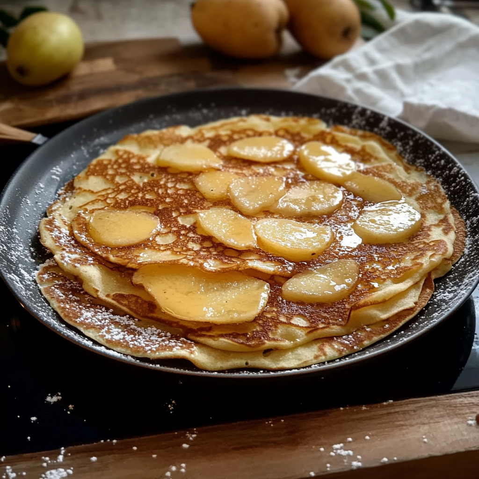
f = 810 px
| est. distance the crepe at (x=211, y=256) to the caramelized apple slice at (x=204, y=293) | 3 centimeters |
| the crepe at (x=211, y=256) z-depth | 44 centimeters |
| depth reading for the green pear at (x=44, y=48) | 61 centimeters |
| the spot at (x=24, y=345) distance from lens | 42 centimeters |
| the spot at (x=56, y=269) z-depth | 44 centimeters |
